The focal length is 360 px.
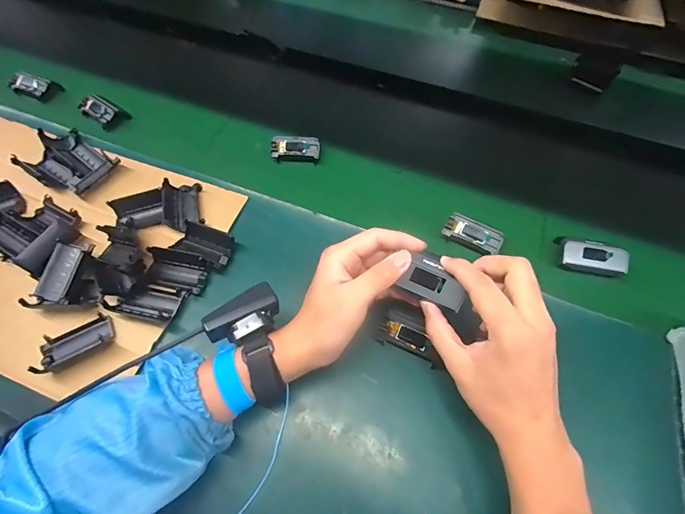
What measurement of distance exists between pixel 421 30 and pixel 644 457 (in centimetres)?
87.3

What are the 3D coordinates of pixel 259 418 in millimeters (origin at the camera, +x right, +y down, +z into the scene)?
(-83, 160, 355)

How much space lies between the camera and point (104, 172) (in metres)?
0.49

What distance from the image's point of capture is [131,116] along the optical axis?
23.32 inches

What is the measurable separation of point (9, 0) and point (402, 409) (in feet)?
3.99

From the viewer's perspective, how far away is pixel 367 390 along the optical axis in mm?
366

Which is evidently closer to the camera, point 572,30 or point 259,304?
point 259,304

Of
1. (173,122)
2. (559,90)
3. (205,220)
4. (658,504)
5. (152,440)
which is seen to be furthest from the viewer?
(559,90)

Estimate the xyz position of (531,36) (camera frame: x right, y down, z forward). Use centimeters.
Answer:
(38.8, -45.3, 73.2)

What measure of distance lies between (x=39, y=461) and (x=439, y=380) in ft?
1.13

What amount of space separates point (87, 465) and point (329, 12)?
0.98m

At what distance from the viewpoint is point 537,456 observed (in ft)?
0.86

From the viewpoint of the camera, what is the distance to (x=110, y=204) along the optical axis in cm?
46.1

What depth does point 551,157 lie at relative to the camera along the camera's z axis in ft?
2.28

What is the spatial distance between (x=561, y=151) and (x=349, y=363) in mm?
605

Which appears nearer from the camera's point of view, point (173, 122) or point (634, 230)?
point (173, 122)

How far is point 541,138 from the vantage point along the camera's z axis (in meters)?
0.68

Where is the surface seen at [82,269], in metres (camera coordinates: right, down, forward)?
(-0.297, 0.014, 0.407)

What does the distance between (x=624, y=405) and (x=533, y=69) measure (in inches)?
24.13

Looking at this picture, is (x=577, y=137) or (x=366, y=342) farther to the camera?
(x=577, y=137)

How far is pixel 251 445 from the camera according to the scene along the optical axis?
1.134ft

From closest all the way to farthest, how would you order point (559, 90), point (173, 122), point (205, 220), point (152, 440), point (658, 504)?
1. point (152, 440)
2. point (658, 504)
3. point (205, 220)
4. point (173, 122)
5. point (559, 90)

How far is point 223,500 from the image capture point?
0.33 m
